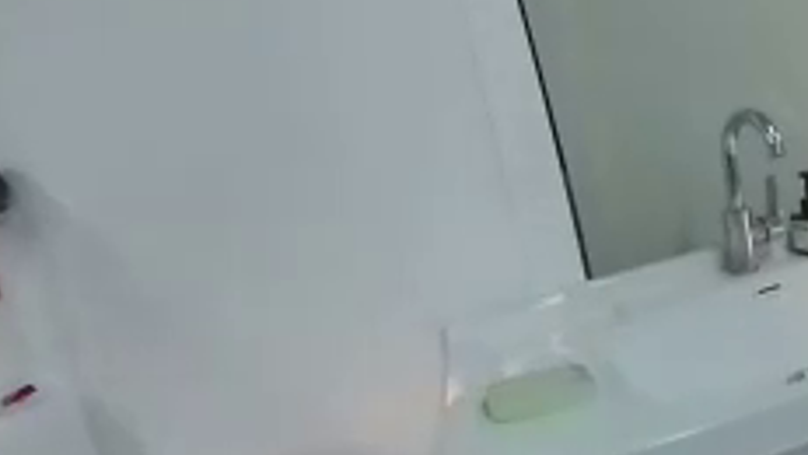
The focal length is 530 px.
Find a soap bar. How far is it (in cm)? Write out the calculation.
Pixel: (536, 393)
Endpoints: (481, 408), (593, 380)
Span in pixels = sqrt((593 - 481)^2 + (408 - 380)^2) = 115 px
Actual span: about 13.4 cm
Distance from the camera = focal length * actual span / span in pixels = 530 * 13.4 / 115 = 61.8 cm
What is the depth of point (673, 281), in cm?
85.4
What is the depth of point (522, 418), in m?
0.53
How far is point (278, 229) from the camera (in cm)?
90.7
